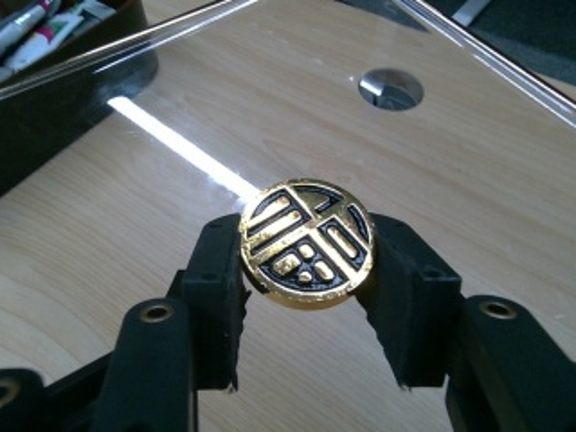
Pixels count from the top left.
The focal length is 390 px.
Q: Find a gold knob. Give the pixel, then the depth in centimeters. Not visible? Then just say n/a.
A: (306, 245), 9 centimetres
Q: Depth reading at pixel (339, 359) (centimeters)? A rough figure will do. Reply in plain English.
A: Roughly 20 centimetres from the viewpoint.
